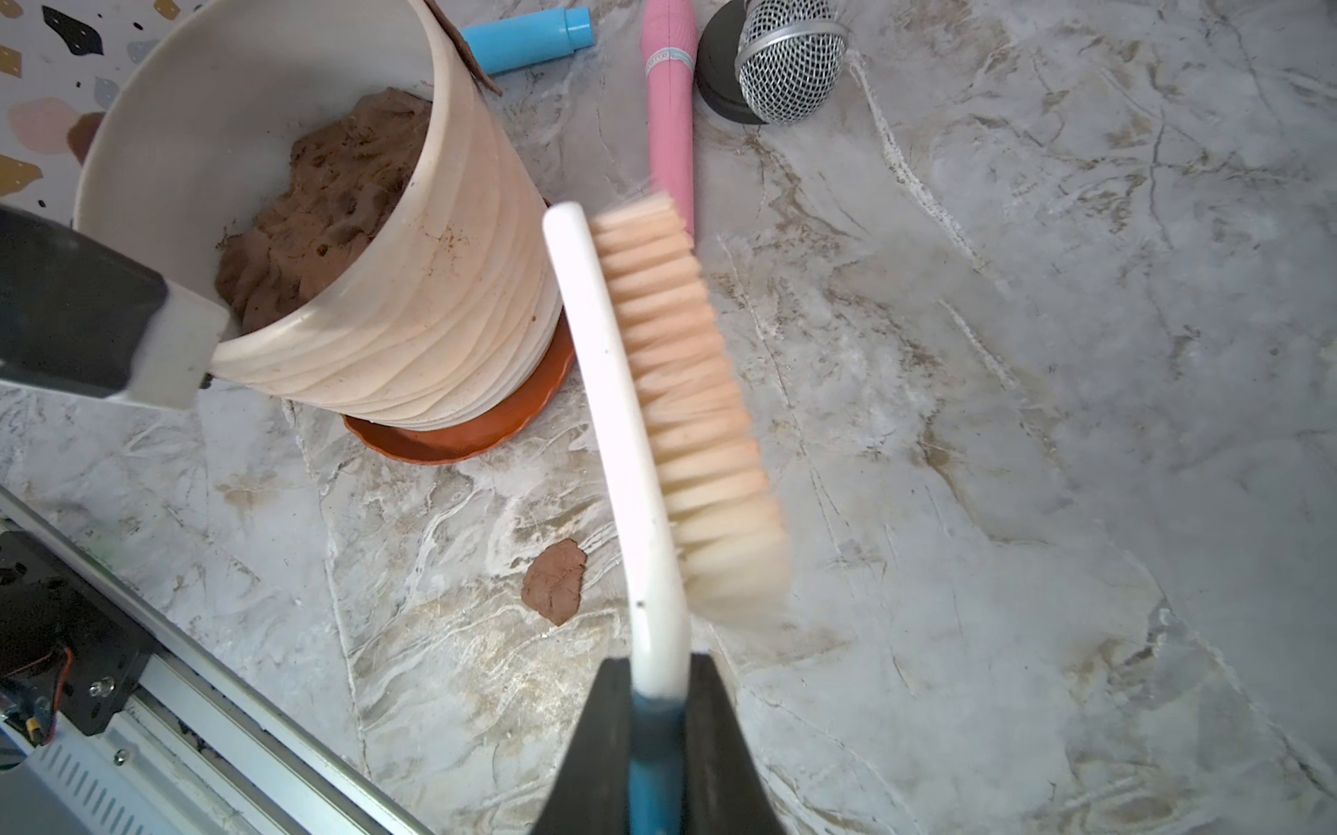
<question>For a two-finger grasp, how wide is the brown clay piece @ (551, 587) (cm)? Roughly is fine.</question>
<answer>4 cm</answer>
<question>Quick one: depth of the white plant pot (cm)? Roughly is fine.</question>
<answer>23 cm</answer>
